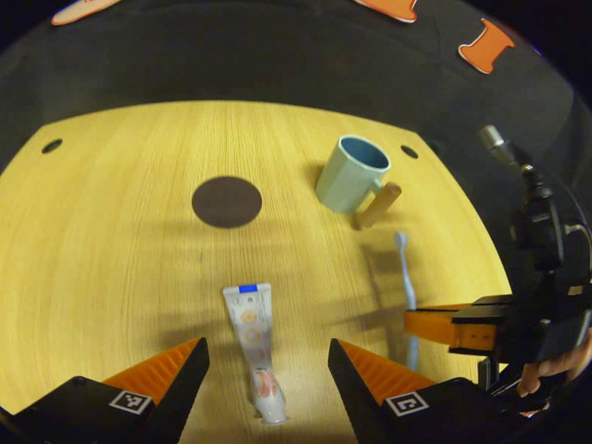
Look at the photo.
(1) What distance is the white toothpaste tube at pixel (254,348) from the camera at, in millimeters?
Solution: 194 mm.
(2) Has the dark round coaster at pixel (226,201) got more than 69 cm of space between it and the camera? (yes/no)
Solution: No.
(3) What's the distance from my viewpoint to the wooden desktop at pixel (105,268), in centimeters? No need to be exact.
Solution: 20 cm.
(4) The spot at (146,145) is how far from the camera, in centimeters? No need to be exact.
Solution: 34 cm.
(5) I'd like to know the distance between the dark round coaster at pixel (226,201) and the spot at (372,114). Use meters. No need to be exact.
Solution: 0.49 m.
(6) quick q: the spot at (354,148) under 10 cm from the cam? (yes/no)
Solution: No.
